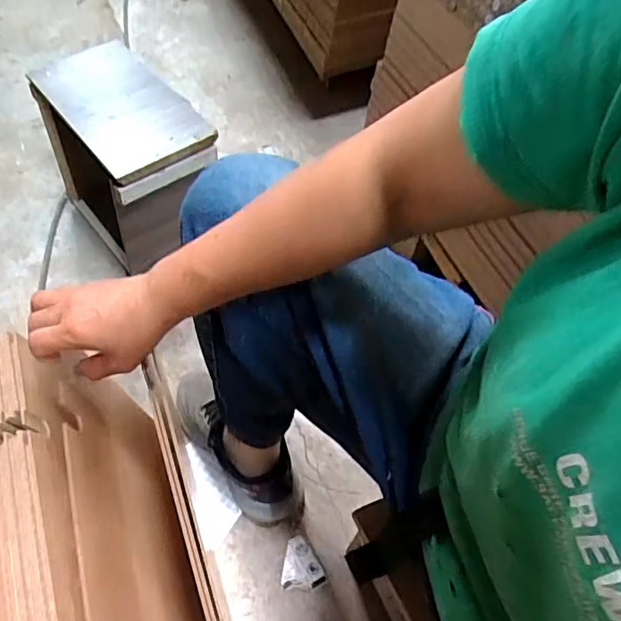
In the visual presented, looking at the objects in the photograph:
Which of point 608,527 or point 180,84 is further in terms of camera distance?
point 180,84

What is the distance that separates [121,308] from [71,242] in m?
0.684

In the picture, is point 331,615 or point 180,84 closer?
point 331,615

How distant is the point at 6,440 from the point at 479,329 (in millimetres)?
408

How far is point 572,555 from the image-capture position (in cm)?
22.6

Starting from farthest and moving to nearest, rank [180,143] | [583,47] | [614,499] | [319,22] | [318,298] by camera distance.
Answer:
1. [319,22]
2. [180,143]
3. [318,298]
4. [583,47]
5. [614,499]

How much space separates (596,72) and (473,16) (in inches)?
19.18

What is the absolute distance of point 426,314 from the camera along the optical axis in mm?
478

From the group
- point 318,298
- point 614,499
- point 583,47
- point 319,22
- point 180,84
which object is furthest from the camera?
point 180,84

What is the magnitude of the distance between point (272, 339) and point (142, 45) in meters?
1.294

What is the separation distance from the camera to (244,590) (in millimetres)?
666

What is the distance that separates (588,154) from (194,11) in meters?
1.523

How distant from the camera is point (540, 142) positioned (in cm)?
26.1

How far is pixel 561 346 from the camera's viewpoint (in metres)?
0.241

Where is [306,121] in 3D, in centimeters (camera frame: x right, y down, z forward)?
(-2.5, -40.5, 126.8)

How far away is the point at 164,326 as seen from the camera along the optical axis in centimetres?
41.9

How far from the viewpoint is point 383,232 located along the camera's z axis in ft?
1.277

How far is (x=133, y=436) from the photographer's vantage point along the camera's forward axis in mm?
621

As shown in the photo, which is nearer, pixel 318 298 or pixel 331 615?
pixel 318 298

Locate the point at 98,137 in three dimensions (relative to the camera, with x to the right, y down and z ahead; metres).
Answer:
(-0.315, -0.250, 0.789)

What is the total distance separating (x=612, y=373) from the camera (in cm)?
21.0

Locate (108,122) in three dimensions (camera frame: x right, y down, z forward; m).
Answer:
(-0.313, -0.281, 0.824)

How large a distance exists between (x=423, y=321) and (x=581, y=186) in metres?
0.217
